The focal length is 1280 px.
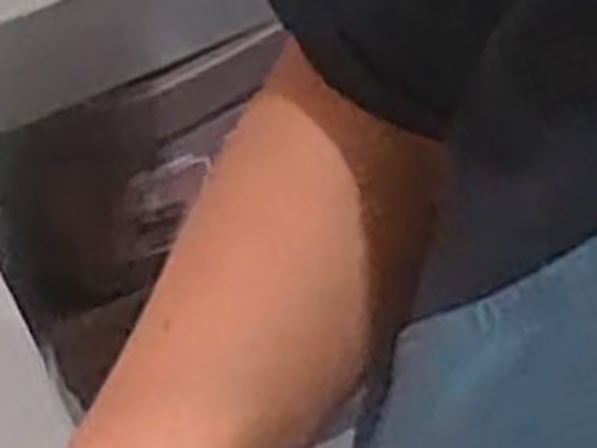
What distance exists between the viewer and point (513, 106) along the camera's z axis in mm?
347

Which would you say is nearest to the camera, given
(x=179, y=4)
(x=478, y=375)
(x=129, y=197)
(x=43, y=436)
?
(x=478, y=375)

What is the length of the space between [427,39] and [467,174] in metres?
0.04

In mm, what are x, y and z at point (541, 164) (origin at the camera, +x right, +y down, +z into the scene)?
(65, -16, 349)

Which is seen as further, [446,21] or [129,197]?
[129,197]

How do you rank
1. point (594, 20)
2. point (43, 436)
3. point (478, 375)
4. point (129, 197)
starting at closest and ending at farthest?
point (478, 375), point (594, 20), point (43, 436), point (129, 197)

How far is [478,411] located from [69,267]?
56.4 cm

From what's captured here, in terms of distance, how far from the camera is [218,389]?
340mm

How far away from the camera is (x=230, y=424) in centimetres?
33.7

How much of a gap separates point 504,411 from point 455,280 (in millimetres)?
115

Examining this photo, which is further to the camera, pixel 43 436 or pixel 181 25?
pixel 181 25

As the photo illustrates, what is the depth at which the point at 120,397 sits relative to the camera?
1.144 ft

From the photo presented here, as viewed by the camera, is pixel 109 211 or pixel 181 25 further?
pixel 109 211

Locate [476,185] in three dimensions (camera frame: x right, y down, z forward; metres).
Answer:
(0.048, -0.011, 0.351)

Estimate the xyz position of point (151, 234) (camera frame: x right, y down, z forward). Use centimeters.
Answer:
(-9.2, 0.6, 79.9)

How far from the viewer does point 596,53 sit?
1.117 feet

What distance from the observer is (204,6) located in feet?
2.15

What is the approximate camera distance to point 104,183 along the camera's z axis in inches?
29.55

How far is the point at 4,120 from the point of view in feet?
2.10

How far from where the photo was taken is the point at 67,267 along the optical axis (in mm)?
783

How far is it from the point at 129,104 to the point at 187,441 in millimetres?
408

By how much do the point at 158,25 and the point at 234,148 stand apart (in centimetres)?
29.7

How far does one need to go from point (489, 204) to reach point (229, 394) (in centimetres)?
8.7
